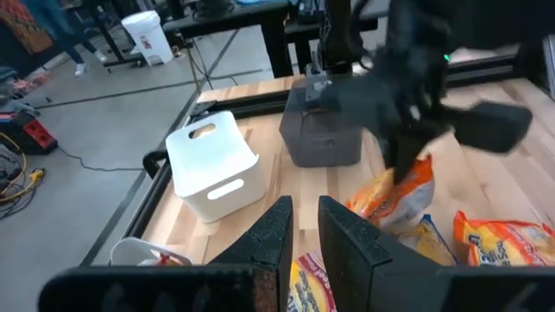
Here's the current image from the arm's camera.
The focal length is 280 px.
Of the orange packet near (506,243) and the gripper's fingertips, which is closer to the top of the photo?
The gripper's fingertips
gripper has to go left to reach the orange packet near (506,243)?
No
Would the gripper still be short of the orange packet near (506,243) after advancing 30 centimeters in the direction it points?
No
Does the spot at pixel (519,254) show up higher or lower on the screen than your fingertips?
Lower
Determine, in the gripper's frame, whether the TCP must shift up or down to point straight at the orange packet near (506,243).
Down
